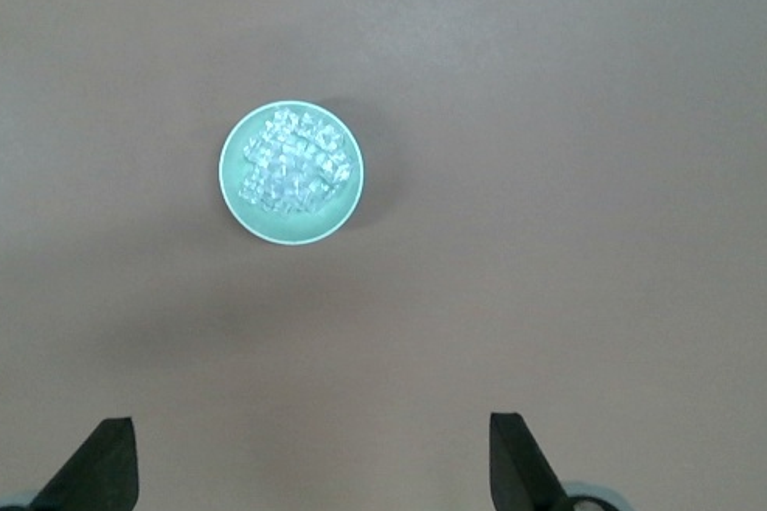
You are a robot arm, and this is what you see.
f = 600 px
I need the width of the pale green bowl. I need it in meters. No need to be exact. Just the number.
0.13
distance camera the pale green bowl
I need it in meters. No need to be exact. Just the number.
0.59
